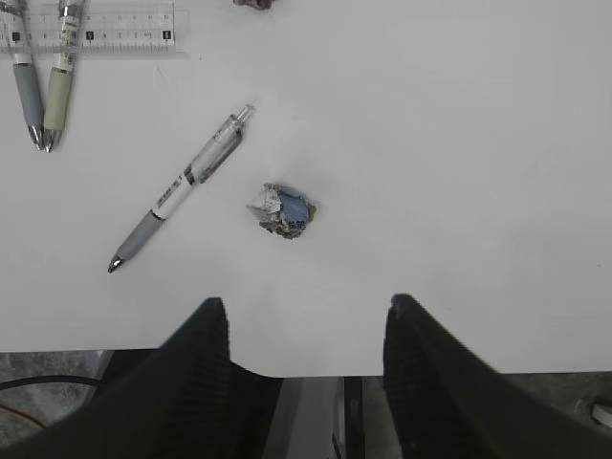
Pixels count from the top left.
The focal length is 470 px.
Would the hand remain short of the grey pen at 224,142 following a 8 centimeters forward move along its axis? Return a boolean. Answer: true
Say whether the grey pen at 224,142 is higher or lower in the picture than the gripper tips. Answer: higher
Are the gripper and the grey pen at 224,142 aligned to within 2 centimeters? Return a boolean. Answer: false
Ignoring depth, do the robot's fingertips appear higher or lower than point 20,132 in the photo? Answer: lower
